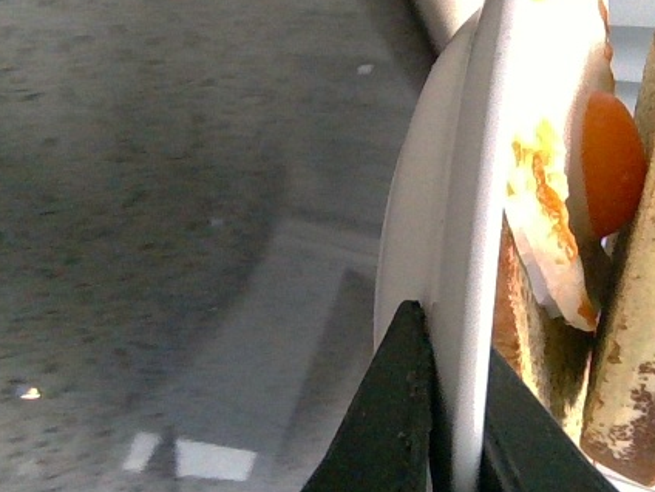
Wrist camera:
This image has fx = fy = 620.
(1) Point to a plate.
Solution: (467, 220)
